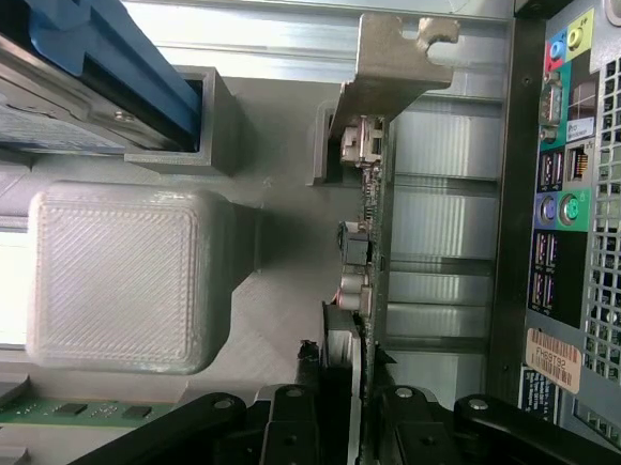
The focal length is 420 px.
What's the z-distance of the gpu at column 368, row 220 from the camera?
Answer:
140 mm
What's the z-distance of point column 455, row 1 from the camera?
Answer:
204 mm
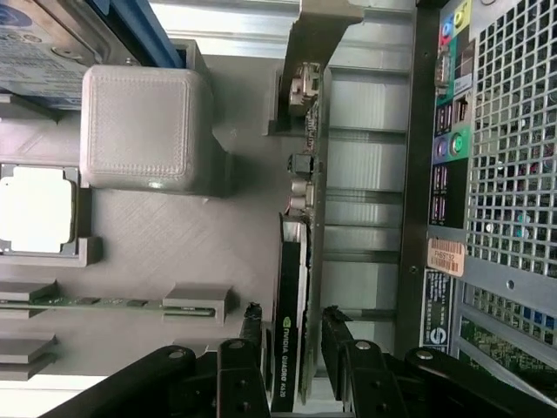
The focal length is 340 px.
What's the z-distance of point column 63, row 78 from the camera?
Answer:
154 mm
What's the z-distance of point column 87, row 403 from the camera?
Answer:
74 mm
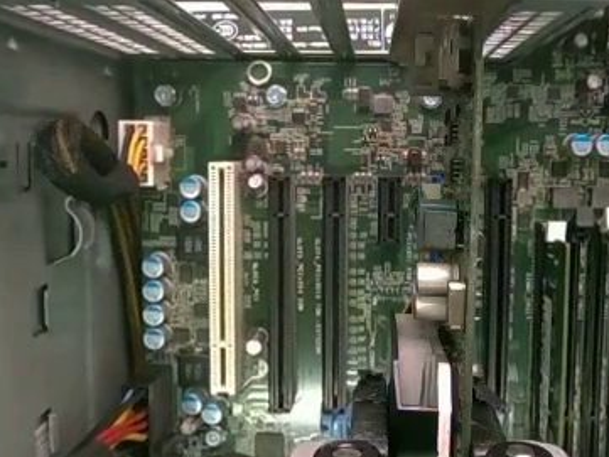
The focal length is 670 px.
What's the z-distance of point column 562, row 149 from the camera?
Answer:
241 mm
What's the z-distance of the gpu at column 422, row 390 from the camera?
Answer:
129 mm
